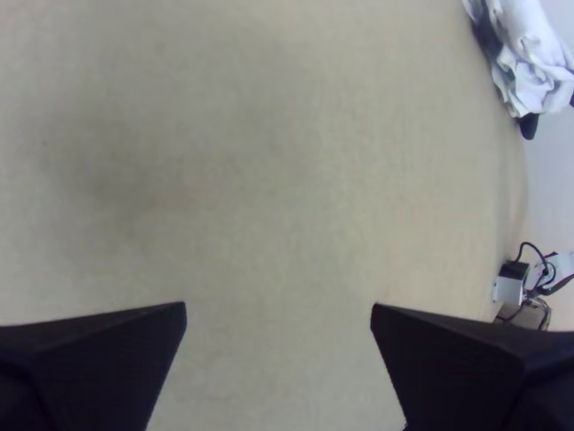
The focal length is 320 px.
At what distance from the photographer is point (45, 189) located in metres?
0.13

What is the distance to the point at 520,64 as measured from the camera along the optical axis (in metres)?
0.40

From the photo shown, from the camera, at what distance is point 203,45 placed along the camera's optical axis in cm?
17.4

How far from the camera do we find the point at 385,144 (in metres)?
0.27

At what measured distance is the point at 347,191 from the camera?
0.25 metres

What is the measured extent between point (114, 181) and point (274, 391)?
191 millimetres

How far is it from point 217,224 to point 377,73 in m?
0.20

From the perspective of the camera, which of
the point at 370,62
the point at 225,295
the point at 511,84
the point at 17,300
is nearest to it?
the point at 17,300

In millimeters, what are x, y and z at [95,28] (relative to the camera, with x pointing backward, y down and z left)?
(-135, -111, 109)

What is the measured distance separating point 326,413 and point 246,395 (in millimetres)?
102

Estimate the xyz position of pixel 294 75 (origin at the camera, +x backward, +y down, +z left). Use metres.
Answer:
(-0.214, -0.101, -0.006)

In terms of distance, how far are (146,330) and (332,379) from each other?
0.753 feet

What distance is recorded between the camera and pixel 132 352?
2.68 inches

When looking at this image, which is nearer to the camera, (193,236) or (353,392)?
(193,236)

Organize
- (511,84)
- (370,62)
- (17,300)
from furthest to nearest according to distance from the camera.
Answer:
(511,84) > (370,62) > (17,300)

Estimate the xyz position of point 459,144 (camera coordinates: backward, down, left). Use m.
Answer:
(-0.364, -0.095, -0.226)

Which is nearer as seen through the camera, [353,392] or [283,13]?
[283,13]

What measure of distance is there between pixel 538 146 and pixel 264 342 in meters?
0.86

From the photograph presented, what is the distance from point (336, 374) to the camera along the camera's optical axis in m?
0.26

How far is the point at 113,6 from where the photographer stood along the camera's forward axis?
0.454 ft

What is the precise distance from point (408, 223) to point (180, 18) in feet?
0.87

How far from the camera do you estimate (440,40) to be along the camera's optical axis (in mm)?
339
